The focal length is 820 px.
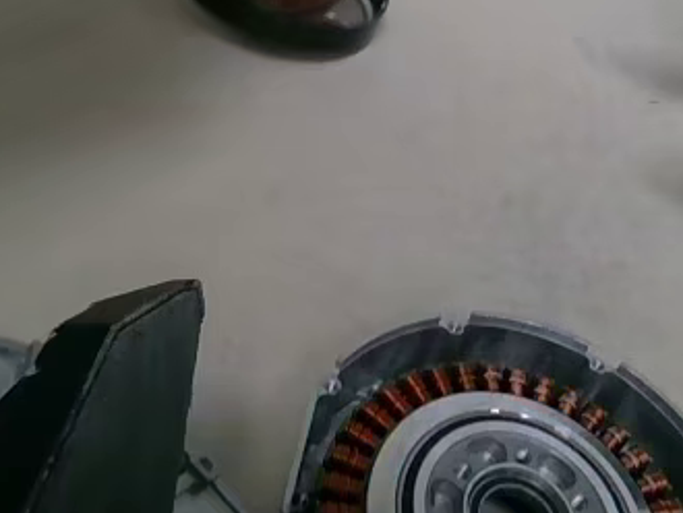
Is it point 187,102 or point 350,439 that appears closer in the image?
point 350,439

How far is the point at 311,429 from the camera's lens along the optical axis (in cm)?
15.4

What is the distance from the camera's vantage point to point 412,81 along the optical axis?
28.1 centimetres

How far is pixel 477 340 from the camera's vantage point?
18.0cm

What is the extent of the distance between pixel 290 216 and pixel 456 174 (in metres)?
0.058

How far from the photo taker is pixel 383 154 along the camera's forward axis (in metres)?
0.252

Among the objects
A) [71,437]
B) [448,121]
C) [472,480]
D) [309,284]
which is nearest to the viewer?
[71,437]

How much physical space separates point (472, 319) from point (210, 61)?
0.132m

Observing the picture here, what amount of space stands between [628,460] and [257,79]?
0.160m

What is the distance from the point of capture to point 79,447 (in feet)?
0.223

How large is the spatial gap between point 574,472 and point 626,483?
11 millimetres

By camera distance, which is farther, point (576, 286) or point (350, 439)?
point (576, 286)

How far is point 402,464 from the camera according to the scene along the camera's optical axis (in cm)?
15.6

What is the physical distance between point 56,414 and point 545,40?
0.955ft

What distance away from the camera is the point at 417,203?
0.240 metres

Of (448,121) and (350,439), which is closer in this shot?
(350,439)

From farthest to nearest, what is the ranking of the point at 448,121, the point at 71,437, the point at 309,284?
the point at 448,121 > the point at 309,284 > the point at 71,437

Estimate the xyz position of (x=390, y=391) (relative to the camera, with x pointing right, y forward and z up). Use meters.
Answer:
(0.010, 0.167, -0.027)

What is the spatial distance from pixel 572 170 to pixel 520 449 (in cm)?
13.1

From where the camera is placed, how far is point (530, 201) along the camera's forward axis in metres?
0.253

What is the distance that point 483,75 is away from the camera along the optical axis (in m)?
0.293

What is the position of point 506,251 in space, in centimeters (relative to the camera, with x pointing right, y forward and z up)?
(4.8, 23.6, 0.2)

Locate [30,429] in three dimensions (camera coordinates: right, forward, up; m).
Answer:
(-0.025, 0.067, -0.014)
